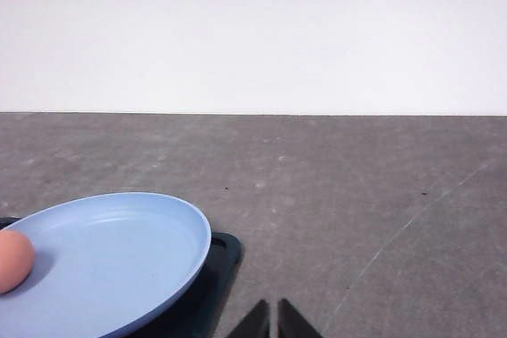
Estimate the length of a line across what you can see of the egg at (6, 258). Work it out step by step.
Real size: about 5.1 cm
Opposite edges: (6, 229), (6, 291)
Size in the image = 291 - 229 = 62 px
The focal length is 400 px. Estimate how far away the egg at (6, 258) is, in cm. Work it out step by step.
Depth = focal length * real size / size in the image = 400 * 5.1 / 62 = 32.9 cm
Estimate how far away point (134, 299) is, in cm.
30.5
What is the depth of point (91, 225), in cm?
38.6
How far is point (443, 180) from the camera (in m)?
0.478
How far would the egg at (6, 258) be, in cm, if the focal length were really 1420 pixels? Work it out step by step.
Depth = focal length * real size / size in the image = 1420 * 5.1 / 62 = 116.8 cm
